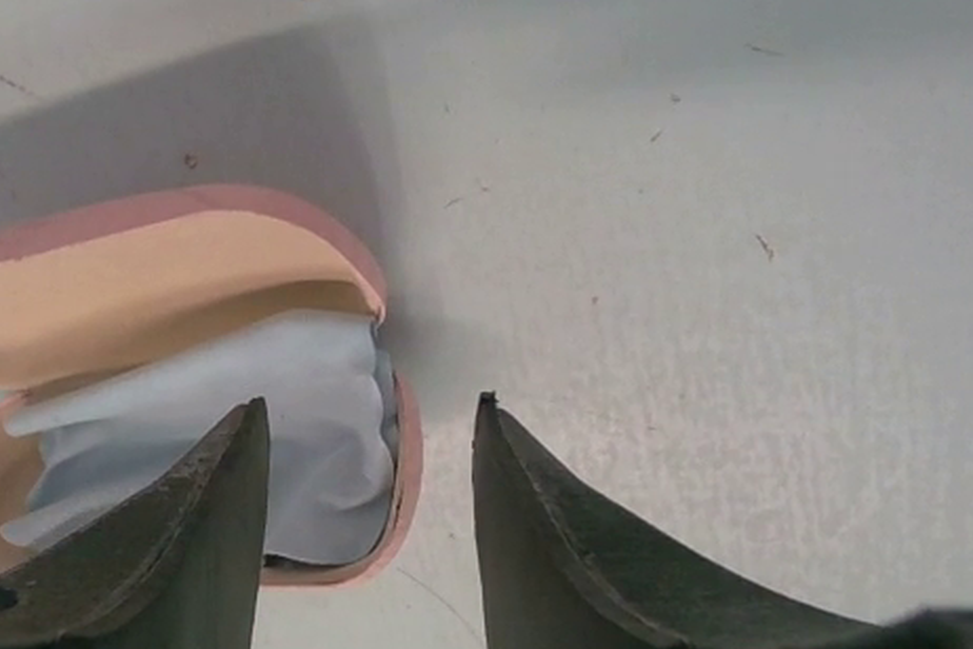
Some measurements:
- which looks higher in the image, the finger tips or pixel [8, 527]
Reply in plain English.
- In the image, the finger tips appear higher than pixel [8, 527].
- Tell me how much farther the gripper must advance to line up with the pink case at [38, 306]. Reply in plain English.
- In the gripper's forward direction, the gap from the tips to the pink case at [38, 306] measures 0.08 meters.
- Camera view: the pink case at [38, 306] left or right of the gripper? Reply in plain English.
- The pink case at [38, 306] lies to the gripper's left.
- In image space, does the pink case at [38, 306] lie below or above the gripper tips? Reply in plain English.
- In the picture, the pink case at [38, 306] is above the gripper tips.
